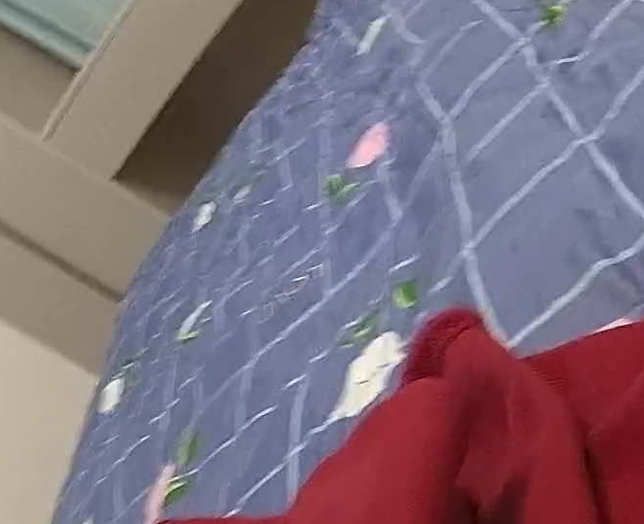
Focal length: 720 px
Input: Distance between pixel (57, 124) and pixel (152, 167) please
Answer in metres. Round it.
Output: Around 0.28 metres, point to point.
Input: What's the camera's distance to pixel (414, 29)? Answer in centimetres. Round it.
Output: It's roughly 63 centimetres from the lens.
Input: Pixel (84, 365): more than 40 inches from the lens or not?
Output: Yes.
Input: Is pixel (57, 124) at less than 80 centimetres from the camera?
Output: No.
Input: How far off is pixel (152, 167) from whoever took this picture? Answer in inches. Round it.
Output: Depth: 72 inches.
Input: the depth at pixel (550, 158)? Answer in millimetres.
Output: Estimated at 298 millimetres.
